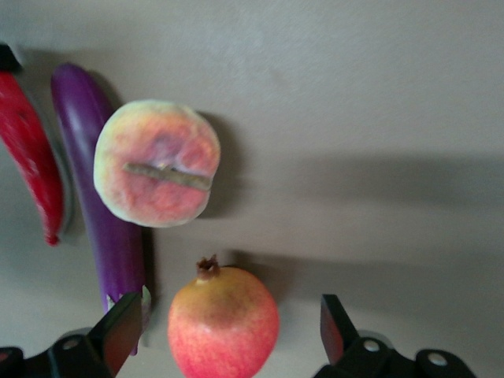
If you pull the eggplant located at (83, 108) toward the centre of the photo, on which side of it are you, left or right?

right

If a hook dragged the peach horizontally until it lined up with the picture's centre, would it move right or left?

right

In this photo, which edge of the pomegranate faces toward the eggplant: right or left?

left

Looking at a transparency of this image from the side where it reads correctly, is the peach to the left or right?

left

